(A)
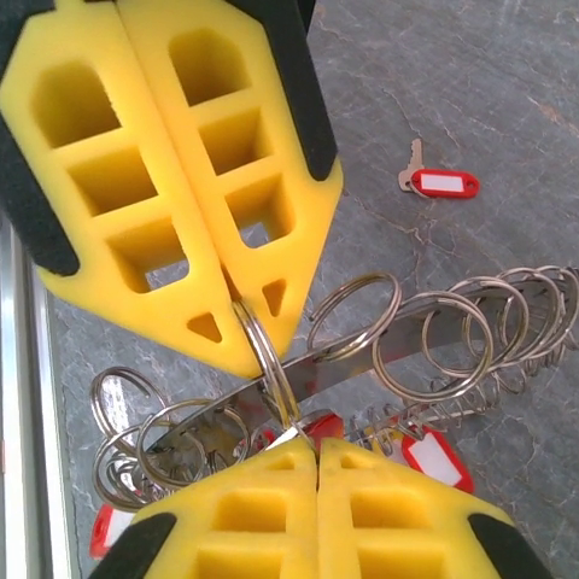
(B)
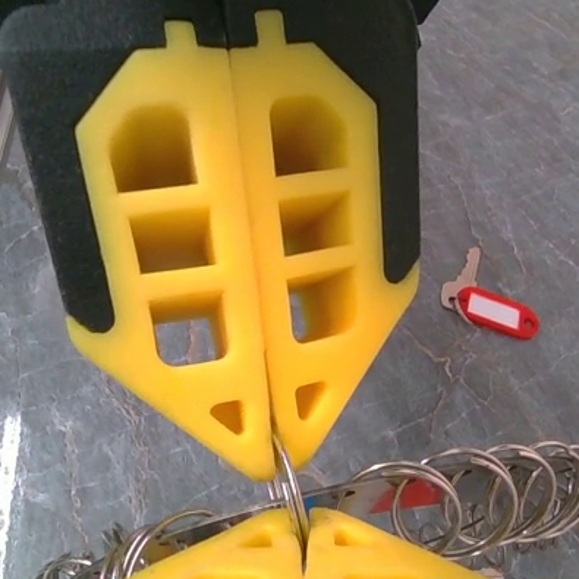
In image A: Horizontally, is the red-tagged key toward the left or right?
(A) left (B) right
(B)
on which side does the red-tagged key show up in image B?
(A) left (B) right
(B)
